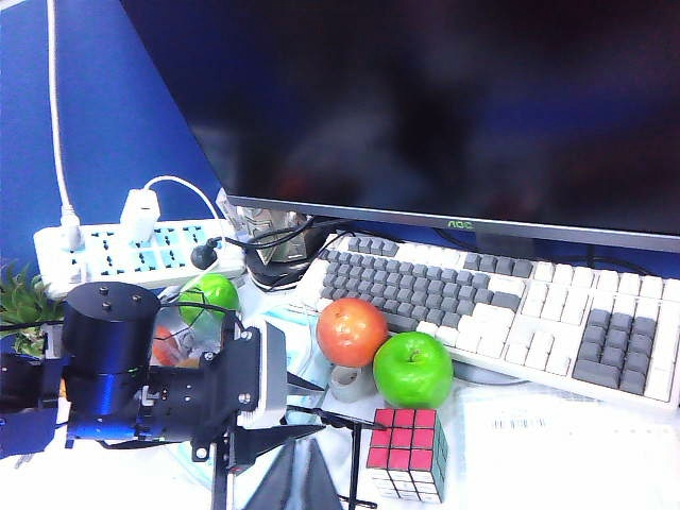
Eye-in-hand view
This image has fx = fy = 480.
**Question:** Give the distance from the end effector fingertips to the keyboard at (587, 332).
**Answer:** 44.5 cm

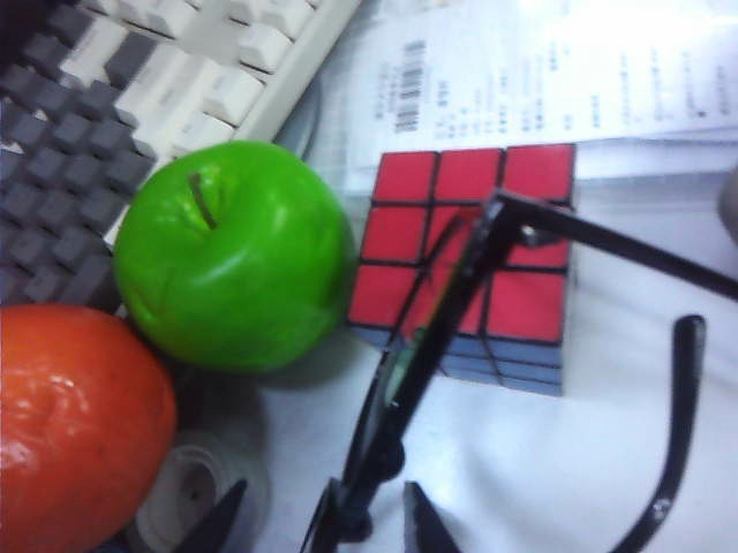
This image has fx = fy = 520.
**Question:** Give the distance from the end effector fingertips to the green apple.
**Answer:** 8.1 cm

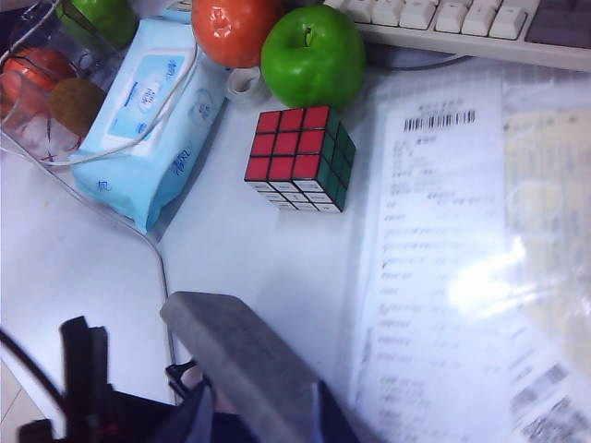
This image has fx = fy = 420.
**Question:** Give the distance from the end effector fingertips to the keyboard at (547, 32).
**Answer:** 28.1 cm

